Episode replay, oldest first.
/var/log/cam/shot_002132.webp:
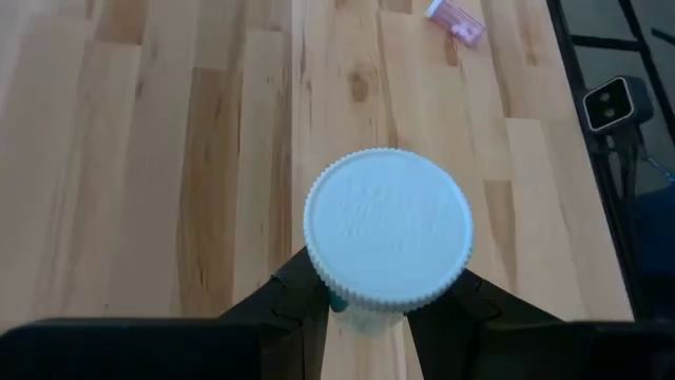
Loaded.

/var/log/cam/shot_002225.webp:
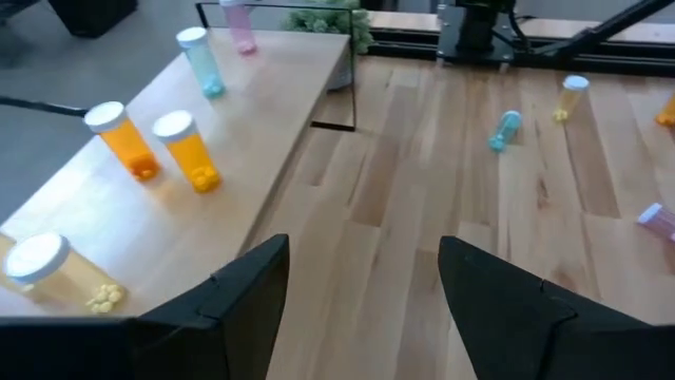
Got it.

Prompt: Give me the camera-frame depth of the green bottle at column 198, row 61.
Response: Its depth is about 320 millimeters.

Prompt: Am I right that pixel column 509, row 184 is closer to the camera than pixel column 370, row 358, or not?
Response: nope

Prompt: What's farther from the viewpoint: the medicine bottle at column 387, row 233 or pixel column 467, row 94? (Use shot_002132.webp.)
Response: Pixel column 467, row 94, I'd say.

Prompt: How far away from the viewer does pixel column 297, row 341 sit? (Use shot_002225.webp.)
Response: Its depth is about 332 millimeters.

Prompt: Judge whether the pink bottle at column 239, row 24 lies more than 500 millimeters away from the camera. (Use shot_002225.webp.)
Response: nope

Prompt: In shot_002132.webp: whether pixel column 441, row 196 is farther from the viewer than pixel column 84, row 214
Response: nope

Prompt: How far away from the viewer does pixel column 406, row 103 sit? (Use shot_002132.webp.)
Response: Close to 336 millimeters.

